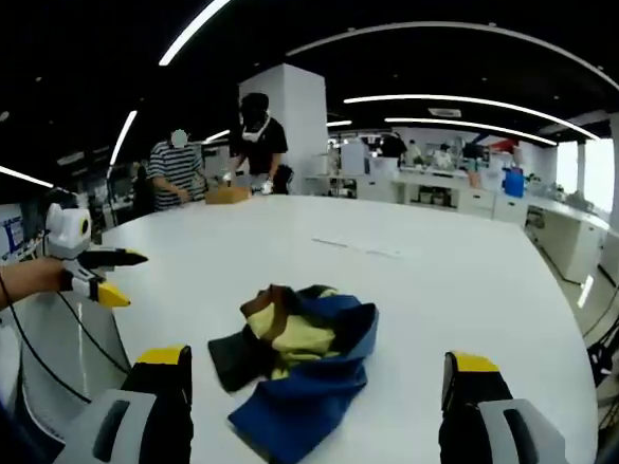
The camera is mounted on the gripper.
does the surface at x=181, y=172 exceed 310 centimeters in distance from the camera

no

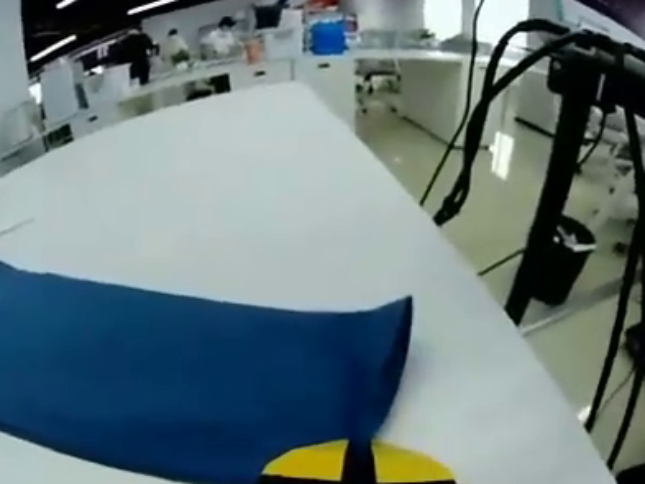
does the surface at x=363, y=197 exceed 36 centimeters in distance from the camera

no

